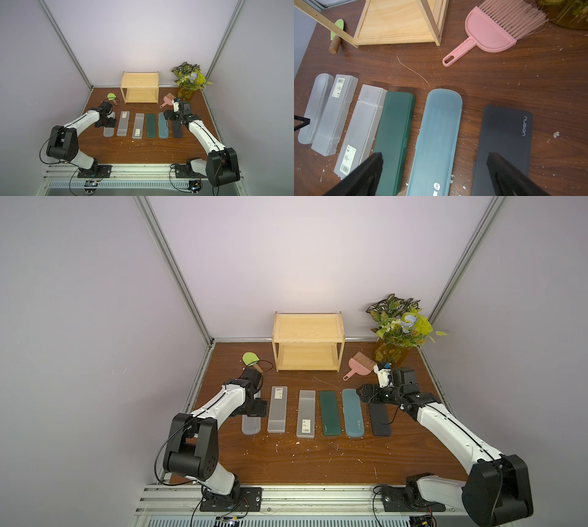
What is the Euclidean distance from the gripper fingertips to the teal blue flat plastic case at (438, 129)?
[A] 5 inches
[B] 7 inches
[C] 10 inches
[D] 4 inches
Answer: [A] 5 inches
